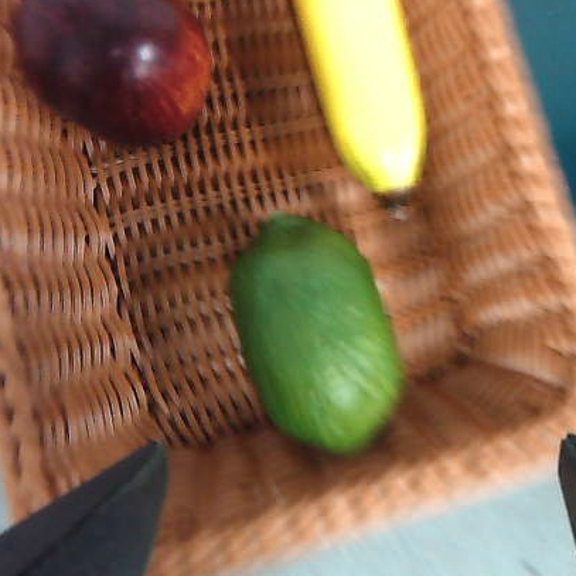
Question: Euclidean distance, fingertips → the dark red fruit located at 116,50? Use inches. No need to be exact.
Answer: ~6 inches

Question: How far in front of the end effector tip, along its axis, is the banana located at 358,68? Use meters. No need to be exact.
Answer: ~0.15 meters

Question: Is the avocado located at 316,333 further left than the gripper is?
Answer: Yes

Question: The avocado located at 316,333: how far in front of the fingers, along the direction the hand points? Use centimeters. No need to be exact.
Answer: ~8 centimeters

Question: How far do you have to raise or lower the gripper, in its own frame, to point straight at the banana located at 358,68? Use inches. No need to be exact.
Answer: Up by 3 inches

